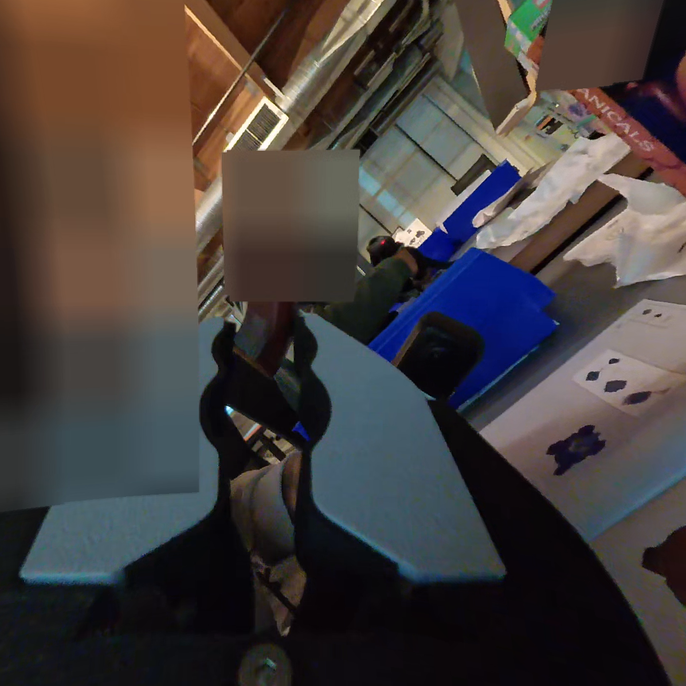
Please compare the spot at [240, 56] and the spot at [306, 71] and say which is nearer to the camera.
The spot at [240, 56].

What's the depth to the spot at [255, 435]?
14.4ft.

If you measured straight from the spot at [255, 435] to the spot at [240, 56] with a ruler, what would you get?
10.9ft.

